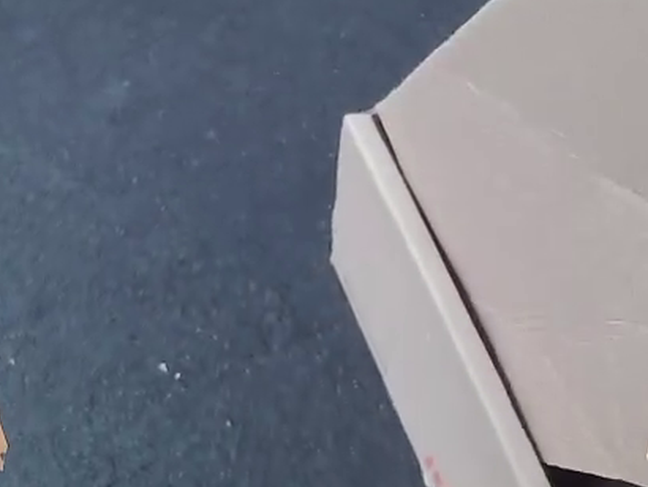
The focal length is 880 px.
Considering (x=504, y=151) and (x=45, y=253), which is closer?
(x=504, y=151)

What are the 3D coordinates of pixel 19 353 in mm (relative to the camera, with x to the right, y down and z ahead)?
(-99, 36, 267)

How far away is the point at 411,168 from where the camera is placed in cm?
19.5

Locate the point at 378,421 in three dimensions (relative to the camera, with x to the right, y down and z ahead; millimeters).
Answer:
(17, 55, 264)

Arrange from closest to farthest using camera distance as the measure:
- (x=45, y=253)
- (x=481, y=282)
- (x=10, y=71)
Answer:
(x=481, y=282)
(x=45, y=253)
(x=10, y=71)

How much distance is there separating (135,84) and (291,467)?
0.152 metres

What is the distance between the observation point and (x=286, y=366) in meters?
0.270

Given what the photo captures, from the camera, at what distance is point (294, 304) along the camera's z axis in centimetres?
27.9

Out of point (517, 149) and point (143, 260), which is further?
point (143, 260)

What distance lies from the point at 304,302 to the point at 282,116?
7.2 centimetres

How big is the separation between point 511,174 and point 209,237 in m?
0.148

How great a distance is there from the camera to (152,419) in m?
0.261

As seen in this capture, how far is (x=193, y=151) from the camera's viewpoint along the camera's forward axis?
0.992 ft

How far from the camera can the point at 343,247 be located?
25.9 centimetres

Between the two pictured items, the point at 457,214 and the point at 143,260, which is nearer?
the point at 457,214

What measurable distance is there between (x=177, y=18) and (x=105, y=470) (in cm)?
17.5

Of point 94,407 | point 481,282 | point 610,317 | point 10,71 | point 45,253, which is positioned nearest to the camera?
point 610,317

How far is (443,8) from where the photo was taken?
1.101ft

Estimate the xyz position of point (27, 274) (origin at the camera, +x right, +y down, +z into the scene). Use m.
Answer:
(-0.100, 0.010, 0.279)

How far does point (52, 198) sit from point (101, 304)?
0.147 ft

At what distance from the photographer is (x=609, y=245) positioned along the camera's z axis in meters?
0.143

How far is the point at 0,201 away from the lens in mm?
291

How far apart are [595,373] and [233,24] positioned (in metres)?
0.222
